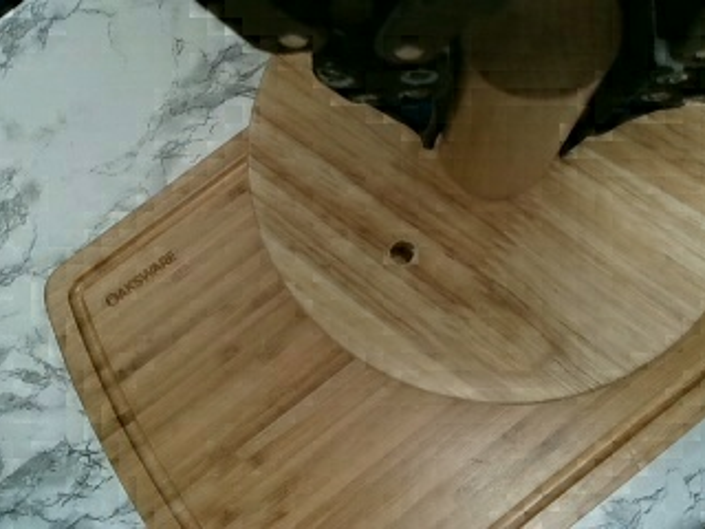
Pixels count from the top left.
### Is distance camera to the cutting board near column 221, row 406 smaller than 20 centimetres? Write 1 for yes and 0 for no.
0

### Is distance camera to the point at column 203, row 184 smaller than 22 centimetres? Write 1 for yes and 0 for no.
0

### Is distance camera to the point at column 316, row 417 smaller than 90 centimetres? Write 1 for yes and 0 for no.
1

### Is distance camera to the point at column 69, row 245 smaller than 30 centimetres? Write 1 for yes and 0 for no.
0

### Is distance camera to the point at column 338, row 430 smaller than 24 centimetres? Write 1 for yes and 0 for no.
0

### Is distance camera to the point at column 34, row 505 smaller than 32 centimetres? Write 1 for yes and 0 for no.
0

